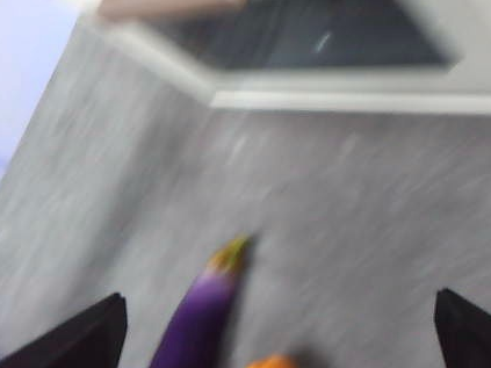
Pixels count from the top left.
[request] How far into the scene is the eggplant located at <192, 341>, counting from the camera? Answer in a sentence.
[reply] I'd say 15.5 in.
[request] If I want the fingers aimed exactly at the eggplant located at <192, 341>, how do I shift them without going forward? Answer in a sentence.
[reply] The offset is 2.6 in to the left and 7.2 in down.
